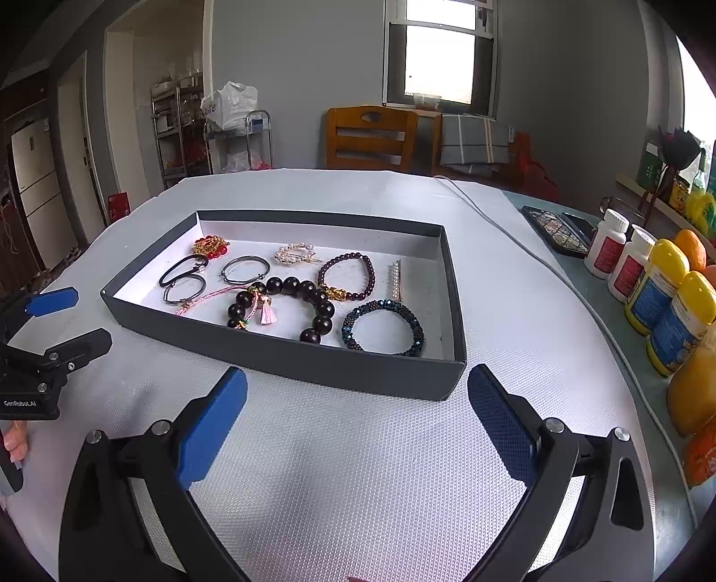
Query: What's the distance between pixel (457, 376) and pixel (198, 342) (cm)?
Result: That's roughly 16.7 cm.
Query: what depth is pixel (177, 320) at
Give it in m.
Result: Roughly 0.155 m.
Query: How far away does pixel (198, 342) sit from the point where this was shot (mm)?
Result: 167 mm or so.
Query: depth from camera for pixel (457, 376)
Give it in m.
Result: I'd estimate 0.137 m.
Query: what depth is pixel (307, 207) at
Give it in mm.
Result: Approximately 392 mm.
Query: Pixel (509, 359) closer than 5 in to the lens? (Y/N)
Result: N.
